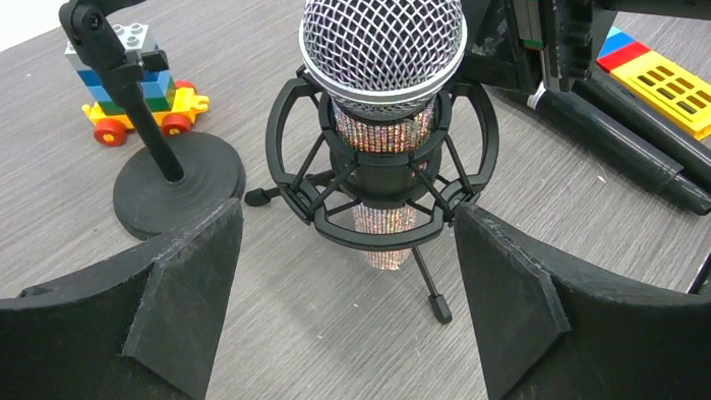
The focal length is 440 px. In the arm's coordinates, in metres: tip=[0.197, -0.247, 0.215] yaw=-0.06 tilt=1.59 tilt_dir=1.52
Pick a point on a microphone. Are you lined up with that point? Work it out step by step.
Microphone: pixel (383, 23)
Spot straight below the gripper: (355, 376)
Error right in the picture: about 0.013 m
Error up in the picture: about 0.022 m
Picture right, in the arm's axes = (cos(yaw), sin(yaw)) = (cos(-0.06), sin(-0.06)) = (0.998, -0.060)
Picture up, in the arm's axes = (-sin(yaw), cos(yaw)) = (0.060, 0.998)
Move = error right * picture right + error up * picture up = 0.013 * (0.998, -0.060) + 0.022 * (0.060, 0.998) = (0.014, 0.021) m
Target = tip + move = (0.197, -0.247) + (0.014, 0.021) = (0.211, -0.226) m
Distance to move = sqrt(0.014^2 + 0.021^2) = 0.025 m
Lined up (within 0.02 m)? 0.025 >= 0.02, so no
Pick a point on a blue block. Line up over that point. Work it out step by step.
Blue block: pixel (618, 44)
Spot straight below the gripper: (355, 376)
Error right in the picture: about 0.281 m
Error up in the picture: about 0.311 m
Picture right, in the arm's axes = (cos(yaw), sin(yaw)) = (cos(-0.06), sin(-0.06)) = (0.998, -0.060)
Picture up, in the arm's axes = (-sin(yaw), cos(yaw)) = (0.060, 0.998)
Move = error right * picture right + error up * picture up = 0.281 * (0.998, -0.060) + 0.311 * (0.060, 0.998) = (0.299, 0.294) m
Target = tip + move = (0.197, -0.247) + (0.299, 0.294) = (0.496, 0.047) m
Distance to move = sqrt(0.299^2 + 0.294^2) = 0.419 m
Lined up already (within 0.02 m)? 0.419 >= 0.02, so no
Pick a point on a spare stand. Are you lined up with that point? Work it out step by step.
Spare stand: pixel (177, 185)
Spot straight below the gripper: (355, 376)
Error right in the picture: about -0.152 m
Error up in the picture: about 0.145 m
Picture right, in the arm's axes = (cos(yaw), sin(yaw)) = (cos(-0.06), sin(-0.06)) = (0.998, -0.060)
Picture up, in the arm's axes = (-sin(yaw), cos(yaw)) = (0.060, 0.998)
Move = error right * picture right + error up * picture up = -0.152 * (0.998, -0.060) + 0.145 * (0.060, 0.998) = (-0.143, 0.154) m
Target = tip + move = (0.197, -0.247) + (-0.143, 0.154) = (0.054, -0.093) m
Distance to move = sqrt((-0.143)^2 + 0.154^2) = 0.210 m
Lined up (within 0.02 m)? 0.210 >= 0.02, so no
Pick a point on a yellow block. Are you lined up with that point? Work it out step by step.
Yellow block: pixel (688, 95)
Spot straight below the gripper: (355, 376)
Error right in the picture: about 0.318 m
Error up in the picture: about 0.233 m
Picture right, in the arm's axes = (cos(yaw), sin(yaw)) = (cos(-0.06), sin(-0.06)) = (0.998, -0.060)
Picture up, in the arm's axes = (-sin(yaw), cos(yaw)) = (0.060, 0.998)
Move = error right * picture right + error up * picture up = 0.318 * (0.998, -0.060) + 0.233 * (0.060, 0.998) = (0.331, 0.213) m
Target = tip + move = (0.197, -0.247) + (0.331, 0.213) = (0.528, -0.034) m
Distance to move = sqrt(0.331^2 + 0.213^2) = 0.394 m
Lined up (within 0.02 m)? 0.394 >= 0.02, so no
